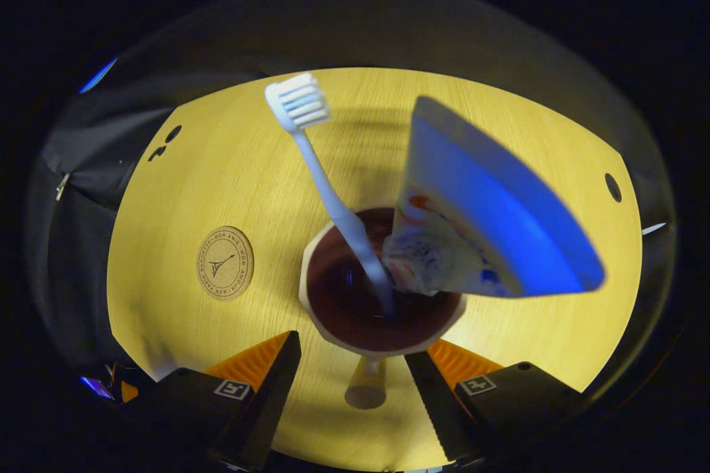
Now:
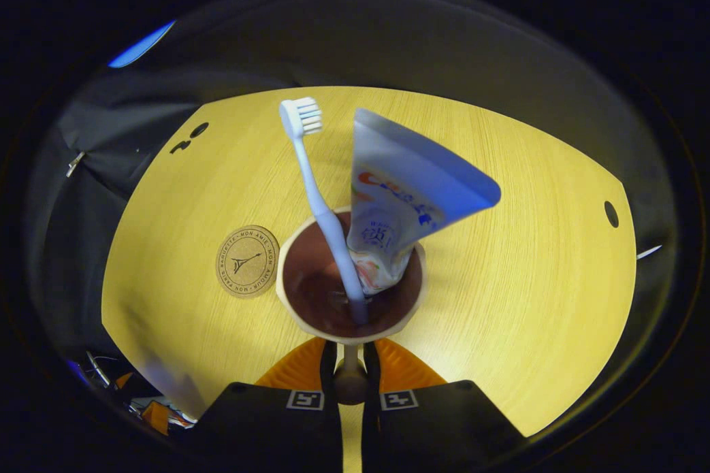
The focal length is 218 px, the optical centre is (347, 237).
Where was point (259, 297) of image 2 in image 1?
[238, 298]
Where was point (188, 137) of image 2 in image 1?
[164, 143]
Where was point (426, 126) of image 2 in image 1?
[398, 103]
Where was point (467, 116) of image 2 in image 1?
[445, 88]
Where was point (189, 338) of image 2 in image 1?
[185, 342]
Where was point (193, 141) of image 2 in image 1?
[168, 146]
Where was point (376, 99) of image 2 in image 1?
[345, 79]
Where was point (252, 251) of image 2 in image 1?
[226, 253]
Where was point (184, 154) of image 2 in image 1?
[161, 160]
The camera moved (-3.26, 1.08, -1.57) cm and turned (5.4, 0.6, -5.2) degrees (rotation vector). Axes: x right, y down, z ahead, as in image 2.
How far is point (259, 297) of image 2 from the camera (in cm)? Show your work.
Match in image 1: (238, 298)
Lens distortion: too large to triangulate
Estimated depth ≈ 21.6 cm
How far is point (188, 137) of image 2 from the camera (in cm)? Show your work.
Match in image 1: (164, 143)
Lens distortion: too large to triangulate
Estimated depth ≈ 36.7 cm
